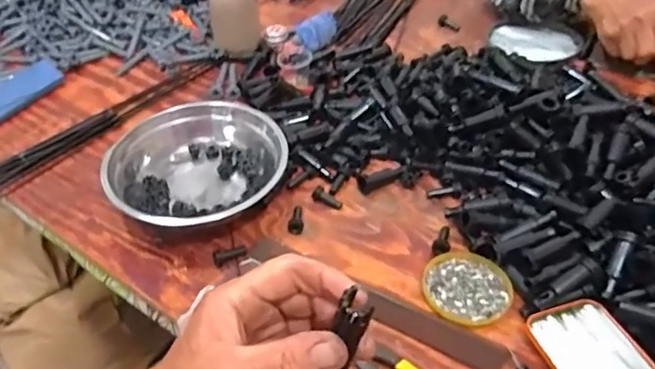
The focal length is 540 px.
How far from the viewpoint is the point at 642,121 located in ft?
2.188

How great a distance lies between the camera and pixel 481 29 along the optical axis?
39.04 inches

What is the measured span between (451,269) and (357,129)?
243mm

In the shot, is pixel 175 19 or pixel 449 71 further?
pixel 175 19

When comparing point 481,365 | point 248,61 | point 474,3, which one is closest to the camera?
point 481,365

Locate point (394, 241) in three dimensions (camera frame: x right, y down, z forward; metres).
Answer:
(0.073, 0.065, 0.635)

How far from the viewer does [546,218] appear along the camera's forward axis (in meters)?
0.617

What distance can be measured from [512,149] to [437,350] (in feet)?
0.900

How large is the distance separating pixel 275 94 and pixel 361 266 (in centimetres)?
32.4

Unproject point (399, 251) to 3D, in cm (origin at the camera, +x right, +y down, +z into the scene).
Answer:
(7.7, 7.5, 62.6)

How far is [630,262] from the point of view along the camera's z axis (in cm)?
55.2

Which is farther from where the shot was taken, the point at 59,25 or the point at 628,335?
the point at 59,25

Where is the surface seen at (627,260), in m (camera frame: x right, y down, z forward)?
(0.271, 0.071, 0.554)

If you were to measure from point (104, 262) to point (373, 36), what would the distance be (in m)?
0.592

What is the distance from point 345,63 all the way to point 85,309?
2.220 ft

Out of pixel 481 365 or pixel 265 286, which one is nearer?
pixel 265 286

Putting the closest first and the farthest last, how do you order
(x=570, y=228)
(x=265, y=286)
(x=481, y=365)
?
1. (x=265, y=286)
2. (x=481, y=365)
3. (x=570, y=228)

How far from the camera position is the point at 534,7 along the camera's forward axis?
36.67 inches

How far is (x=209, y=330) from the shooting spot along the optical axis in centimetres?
28.9

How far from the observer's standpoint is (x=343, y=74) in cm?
86.5

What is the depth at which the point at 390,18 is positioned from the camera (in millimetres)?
1011

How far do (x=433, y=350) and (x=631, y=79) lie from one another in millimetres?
578

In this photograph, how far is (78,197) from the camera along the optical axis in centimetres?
66.9
